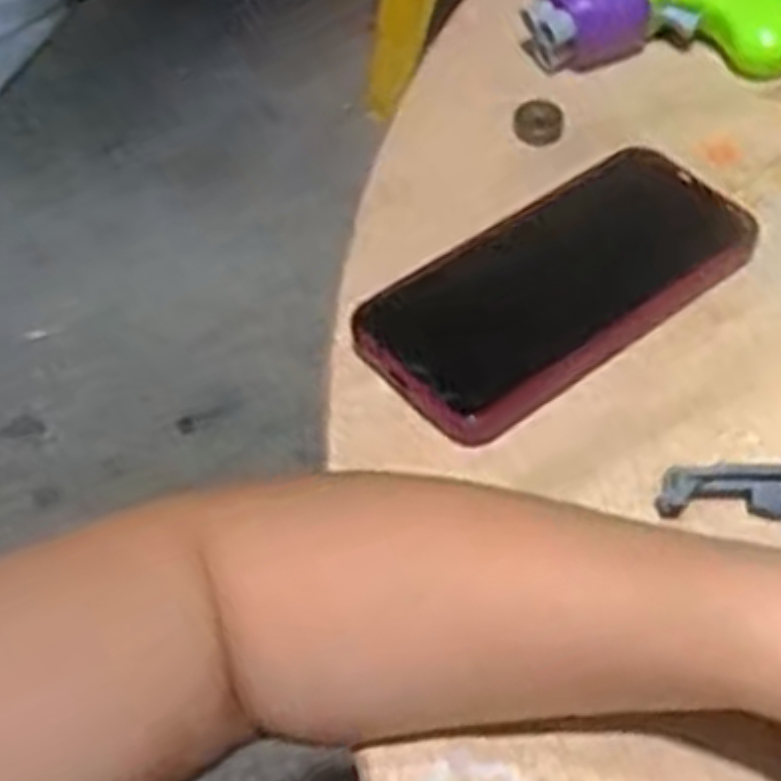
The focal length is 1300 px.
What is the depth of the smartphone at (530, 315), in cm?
50.6
